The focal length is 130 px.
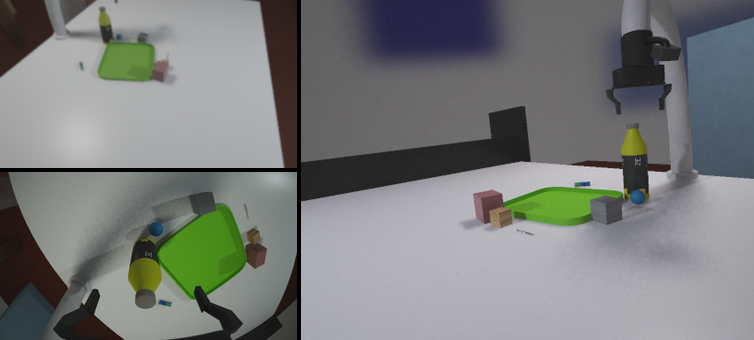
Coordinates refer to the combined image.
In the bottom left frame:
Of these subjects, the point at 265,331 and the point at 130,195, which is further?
the point at 265,331

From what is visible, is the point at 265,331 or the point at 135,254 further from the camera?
the point at 265,331

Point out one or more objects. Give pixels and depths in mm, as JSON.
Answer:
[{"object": "ball", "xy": [156, 229], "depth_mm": 287}, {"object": "battery", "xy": [165, 303], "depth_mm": 431}, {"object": "tray", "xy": [204, 252], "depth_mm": 353}, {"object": "block", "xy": [202, 203], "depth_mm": 249}, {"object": "bottle", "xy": [144, 272], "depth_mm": 199}]

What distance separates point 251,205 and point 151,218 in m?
0.328

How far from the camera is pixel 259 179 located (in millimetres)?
243

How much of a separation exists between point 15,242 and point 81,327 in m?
1.707

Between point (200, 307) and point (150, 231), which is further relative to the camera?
point (150, 231)

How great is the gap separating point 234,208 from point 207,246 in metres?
0.148

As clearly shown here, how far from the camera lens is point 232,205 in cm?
29.1

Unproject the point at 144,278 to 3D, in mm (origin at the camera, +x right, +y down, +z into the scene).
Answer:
(-5, 35, 193)

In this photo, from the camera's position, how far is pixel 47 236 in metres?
0.312

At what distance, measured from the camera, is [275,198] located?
26.5 cm

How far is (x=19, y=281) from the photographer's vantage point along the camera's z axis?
1317mm

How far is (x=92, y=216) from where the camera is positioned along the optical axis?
298mm

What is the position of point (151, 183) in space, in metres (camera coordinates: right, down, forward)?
(0.008, -0.171, 0.269)

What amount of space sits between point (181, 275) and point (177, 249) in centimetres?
9.4

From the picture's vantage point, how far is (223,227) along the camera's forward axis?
0.319 metres

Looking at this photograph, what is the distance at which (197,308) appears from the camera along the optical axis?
476mm
